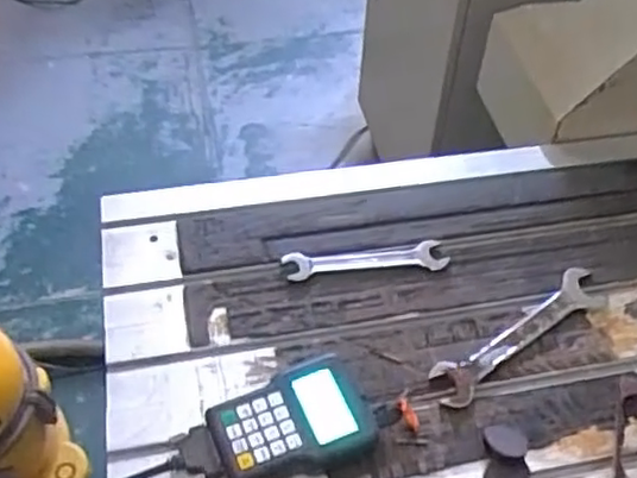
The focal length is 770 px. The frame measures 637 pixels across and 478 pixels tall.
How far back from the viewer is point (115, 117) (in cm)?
223.8

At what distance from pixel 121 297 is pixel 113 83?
5.292 ft

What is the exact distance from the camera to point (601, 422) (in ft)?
2.577

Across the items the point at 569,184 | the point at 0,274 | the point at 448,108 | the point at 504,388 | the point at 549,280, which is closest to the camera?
the point at 504,388

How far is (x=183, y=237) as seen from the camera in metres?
0.925

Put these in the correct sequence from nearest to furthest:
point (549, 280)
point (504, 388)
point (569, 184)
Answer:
1. point (504, 388)
2. point (549, 280)
3. point (569, 184)

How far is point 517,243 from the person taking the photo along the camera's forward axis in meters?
0.944

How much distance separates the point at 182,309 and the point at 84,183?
128.4cm

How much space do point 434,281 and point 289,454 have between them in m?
0.283

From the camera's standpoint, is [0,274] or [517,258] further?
[0,274]

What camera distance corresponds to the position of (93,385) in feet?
5.351

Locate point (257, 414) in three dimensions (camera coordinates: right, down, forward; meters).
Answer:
(-0.059, 0.169, 0.748)

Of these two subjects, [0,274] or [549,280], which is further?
[0,274]

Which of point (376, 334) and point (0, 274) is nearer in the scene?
point (376, 334)

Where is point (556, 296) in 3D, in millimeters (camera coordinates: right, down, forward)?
(275, 67, 883)

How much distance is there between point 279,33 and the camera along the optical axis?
8.076ft

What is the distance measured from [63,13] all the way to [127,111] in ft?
1.628

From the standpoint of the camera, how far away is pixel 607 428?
2.563 feet

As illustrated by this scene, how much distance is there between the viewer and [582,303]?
877 millimetres

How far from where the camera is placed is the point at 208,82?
233.2cm

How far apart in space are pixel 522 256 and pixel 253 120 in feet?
4.510

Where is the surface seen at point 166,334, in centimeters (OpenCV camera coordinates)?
(-16.4, 10.4, 84.4)

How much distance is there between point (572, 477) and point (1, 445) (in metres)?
0.964
